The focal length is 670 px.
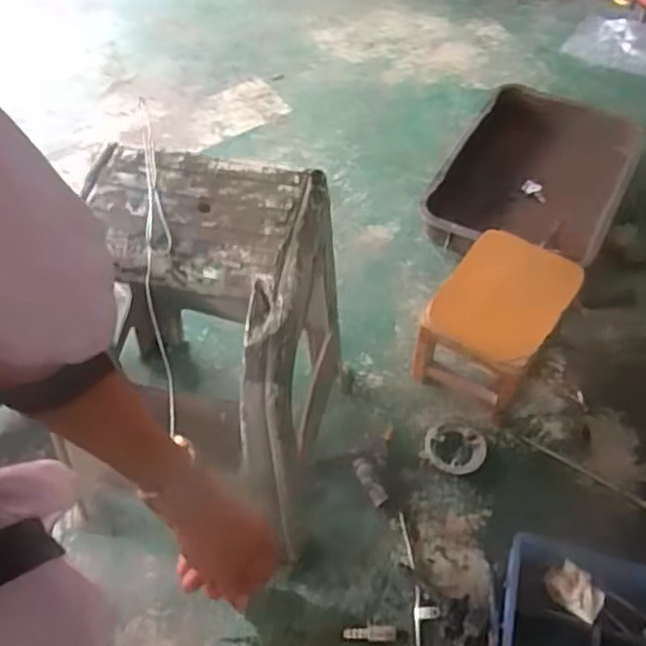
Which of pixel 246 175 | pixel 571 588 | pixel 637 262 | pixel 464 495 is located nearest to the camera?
pixel 246 175

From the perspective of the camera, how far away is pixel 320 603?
122.3 cm

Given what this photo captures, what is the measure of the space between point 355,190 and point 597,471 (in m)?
0.909

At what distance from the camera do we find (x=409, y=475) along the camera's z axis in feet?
4.386

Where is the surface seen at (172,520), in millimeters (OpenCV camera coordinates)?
(-108, 142, 485)

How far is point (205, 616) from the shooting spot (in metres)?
1.200

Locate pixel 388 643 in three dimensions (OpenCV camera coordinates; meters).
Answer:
(0.115, 0.559, 1.176)

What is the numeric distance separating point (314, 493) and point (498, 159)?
1094 mm

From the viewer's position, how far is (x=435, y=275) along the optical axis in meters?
1.647

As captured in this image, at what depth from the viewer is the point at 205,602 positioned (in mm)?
1208

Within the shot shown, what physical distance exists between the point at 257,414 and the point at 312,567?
47.5 cm

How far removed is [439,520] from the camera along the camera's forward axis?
4.208ft

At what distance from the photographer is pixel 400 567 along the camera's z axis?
1.241m

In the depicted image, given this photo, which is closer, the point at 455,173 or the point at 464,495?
the point at 464,495

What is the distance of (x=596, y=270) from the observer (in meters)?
1.659

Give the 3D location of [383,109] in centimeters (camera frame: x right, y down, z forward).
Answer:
(17.3, -60.5, 191.2)

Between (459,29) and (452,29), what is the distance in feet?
0.102

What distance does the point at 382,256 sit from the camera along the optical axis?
5.544 feet

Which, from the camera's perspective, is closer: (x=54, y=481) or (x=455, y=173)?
(x=54, y=481)

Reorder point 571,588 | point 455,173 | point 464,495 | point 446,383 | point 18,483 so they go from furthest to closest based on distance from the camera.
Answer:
point 455,173
point 446,383
point 464,495
point 571,588
point 18,483

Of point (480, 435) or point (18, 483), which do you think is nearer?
point (18, 483)

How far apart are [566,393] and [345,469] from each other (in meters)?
0.528

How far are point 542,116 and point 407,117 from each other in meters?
0.377
